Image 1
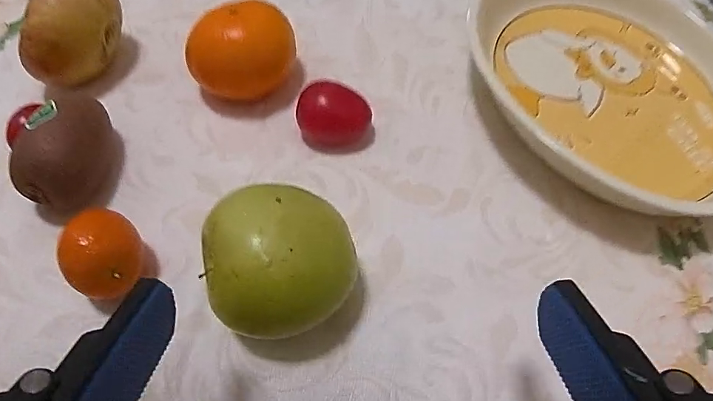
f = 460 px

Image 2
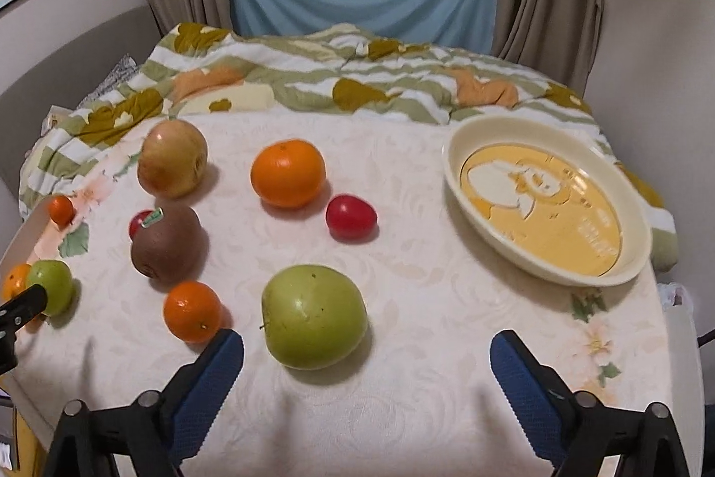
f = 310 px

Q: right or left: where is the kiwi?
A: left
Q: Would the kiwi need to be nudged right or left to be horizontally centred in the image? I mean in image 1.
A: right
